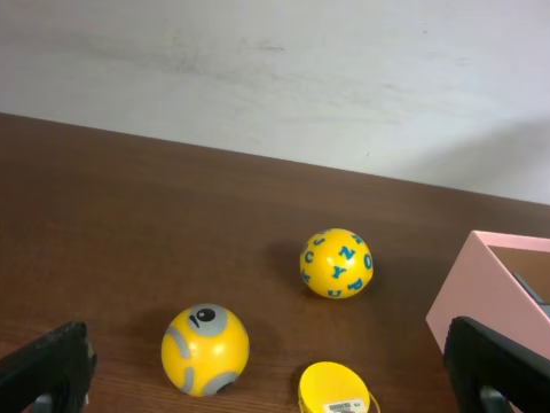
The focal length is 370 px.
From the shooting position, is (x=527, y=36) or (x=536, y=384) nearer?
(x=536, y=384)

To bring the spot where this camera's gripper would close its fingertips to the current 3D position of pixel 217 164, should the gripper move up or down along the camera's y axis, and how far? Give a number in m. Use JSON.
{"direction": "up", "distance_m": 0.098}

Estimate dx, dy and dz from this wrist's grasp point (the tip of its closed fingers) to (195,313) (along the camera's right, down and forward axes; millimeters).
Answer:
(-50, 36, 146)

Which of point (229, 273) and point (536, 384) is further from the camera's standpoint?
point (229, 273)

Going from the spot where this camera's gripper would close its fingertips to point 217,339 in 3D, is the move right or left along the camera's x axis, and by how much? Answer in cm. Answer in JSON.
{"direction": "left", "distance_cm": 3.4}

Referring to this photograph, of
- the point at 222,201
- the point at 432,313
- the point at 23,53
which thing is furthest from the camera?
the point at 23,53

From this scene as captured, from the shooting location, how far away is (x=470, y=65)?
540mm

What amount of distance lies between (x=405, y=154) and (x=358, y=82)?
142mm

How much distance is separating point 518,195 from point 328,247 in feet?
1.577

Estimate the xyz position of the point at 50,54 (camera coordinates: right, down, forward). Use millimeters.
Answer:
(-342, -232, 562)

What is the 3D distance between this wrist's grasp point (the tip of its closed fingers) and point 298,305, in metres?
0.253

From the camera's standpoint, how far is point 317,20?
1.717 ft

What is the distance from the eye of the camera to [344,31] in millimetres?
528

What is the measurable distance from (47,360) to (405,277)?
1.241 ft

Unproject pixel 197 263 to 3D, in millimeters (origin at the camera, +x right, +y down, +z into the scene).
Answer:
(-77, 56, 370)

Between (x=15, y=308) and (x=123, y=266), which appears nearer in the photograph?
(x=15, y=308)

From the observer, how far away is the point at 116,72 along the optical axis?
57.0 cm

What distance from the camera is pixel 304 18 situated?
52.3 cm

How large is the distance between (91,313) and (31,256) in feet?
0.320

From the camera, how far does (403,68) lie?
21.51 inches

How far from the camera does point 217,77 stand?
1.855 ft

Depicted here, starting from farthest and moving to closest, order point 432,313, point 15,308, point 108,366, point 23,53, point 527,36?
point 23,53
point 527,36
point 432,313
point 15,308
point 108,366

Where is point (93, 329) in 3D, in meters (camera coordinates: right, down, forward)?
(-0.140, 0.095, 0.283)

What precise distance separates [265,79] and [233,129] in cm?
9.4

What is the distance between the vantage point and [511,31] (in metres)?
0.517

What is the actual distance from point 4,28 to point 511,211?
0.828 meters

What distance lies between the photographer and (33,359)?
0.072 meters
